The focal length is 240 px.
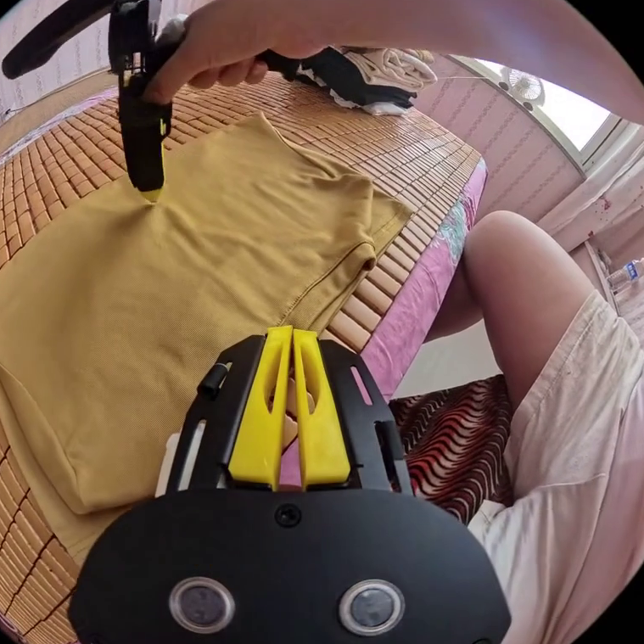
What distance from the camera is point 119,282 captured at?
15.0 centimetres

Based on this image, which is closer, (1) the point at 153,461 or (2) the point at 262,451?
(2) the point at 262,451

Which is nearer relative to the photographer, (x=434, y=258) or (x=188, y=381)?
(x=188, y=381)

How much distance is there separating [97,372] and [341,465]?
0.176 metres

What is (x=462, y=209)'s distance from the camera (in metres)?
0.404

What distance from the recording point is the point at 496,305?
0.305 m

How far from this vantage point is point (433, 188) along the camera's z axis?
0.378 metres

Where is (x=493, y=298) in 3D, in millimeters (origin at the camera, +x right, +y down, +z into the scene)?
(261, -37, 312)

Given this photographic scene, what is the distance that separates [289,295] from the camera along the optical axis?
0.193m

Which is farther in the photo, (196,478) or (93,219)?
(93,219)

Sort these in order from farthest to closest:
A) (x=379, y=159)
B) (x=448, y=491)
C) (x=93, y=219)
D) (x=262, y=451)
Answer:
(x=379, y=159)
(x=448, y=491)
(x=93, y=219)
(x=262, y=451)

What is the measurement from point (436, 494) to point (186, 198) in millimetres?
421

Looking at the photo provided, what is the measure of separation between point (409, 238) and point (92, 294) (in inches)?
13.25

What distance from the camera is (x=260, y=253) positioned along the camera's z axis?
20.2 cm

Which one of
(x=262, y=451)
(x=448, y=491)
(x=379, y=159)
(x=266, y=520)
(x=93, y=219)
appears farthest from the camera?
(x=379, y=159)

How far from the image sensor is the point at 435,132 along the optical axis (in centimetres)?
62.7

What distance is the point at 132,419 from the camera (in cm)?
11.9

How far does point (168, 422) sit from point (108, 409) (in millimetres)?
48

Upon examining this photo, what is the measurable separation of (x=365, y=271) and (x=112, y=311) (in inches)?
8.87

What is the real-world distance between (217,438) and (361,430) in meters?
0.046

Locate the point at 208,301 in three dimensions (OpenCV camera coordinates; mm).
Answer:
(-87, -16, 169)

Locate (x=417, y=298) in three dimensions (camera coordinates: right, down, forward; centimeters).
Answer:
(10.6, -2.6, 25.2)

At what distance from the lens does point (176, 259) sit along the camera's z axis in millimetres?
175
